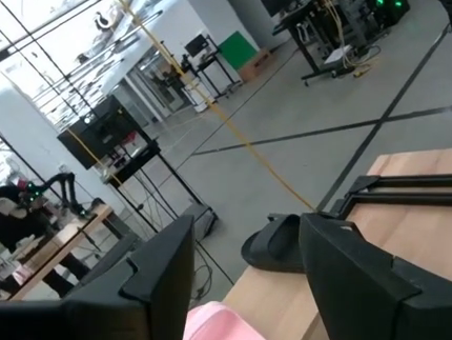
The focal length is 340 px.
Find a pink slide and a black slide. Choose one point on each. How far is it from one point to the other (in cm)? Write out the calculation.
Pink slide: at (218, 332), depth ≈ 50.2 cm
Black slide: at (269, 250), depth ≈ 56.3 cm
Gap in the image plane ≈ 13.7 cm
Depth gap = 56.3 − 50.2 = 6.1 cm
Total distance = √(gap in the image plane² + depth gap²) = √(13.7² + 6.1²) = 15.0 cm
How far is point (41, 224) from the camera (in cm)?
285.0
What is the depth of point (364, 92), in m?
3.44
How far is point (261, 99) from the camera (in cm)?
555.4
